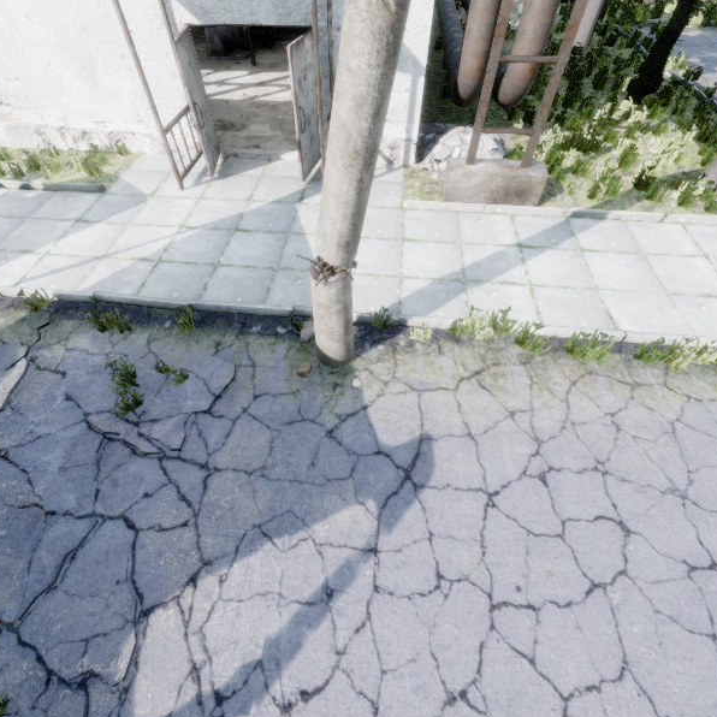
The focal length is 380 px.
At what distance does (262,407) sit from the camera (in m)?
4.60

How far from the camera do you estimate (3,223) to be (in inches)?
276

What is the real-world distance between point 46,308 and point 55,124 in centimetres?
590

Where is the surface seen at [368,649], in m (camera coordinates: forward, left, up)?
(3.15, -0.08, -2.41)

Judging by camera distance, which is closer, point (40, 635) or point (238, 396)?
point (40, 635)

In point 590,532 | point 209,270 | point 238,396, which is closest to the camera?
point 590,532

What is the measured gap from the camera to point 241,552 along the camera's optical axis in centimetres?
359

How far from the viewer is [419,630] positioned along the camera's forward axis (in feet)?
10.6

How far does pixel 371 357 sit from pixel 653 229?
19.4 ft

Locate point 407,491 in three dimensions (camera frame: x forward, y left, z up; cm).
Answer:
(399, -50, -138)

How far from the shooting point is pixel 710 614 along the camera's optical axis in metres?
3.36

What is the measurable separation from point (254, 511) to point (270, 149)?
8010mm

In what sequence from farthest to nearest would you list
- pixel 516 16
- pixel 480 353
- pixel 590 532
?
1. pixel 516 16
2. pixel 480 353
3. pixel 590 532

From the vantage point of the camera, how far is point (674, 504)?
13.0ft

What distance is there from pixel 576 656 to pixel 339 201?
421 cm

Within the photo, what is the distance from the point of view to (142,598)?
3.34 meters

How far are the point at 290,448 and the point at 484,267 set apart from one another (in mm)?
4249

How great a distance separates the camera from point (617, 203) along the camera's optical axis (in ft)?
24.8

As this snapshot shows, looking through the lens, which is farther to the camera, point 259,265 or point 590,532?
point 259,265

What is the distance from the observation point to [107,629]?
124 inches

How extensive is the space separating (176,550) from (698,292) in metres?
7.80

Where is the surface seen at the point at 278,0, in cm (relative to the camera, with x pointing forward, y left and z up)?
(661, 137, 608)

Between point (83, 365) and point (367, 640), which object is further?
point (83, 365)
